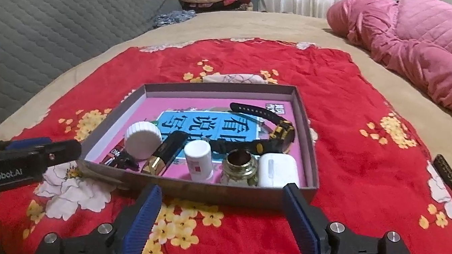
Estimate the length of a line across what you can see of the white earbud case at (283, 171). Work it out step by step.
True span ≈ 4.3 cm
Edges: (258, 171), (298, 171)
Span in the image = 298 - 258 = 40 px
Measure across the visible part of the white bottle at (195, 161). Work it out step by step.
True span ≈ 2.6 cm
Edges: (186, 163), (212, 159)
Span in the image = √((212 - 186)² + (163 - 159)²) = 26 px
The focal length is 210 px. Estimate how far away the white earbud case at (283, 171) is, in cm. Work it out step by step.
Depth = focal length × true span / span in the image = 210 × 4.3 / 40 = 22.6 cm
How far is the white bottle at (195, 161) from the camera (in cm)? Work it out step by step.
Depth = focal length × true span / span in the image = 210 × 2.6 / 26 = 21.0 cm
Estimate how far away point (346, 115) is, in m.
0.327
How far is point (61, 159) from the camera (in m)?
0.133
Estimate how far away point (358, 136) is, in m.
0.274
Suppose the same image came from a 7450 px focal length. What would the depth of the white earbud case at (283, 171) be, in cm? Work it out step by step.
Depth = focal length × true span / span in the image = 7450 × 4.3 / 40 = 800.9 cm
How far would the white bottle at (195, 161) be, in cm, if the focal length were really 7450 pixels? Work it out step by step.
Depth = focal length × true span / span in the image = 7450 × 2.6 / 26 = 745.0 cm
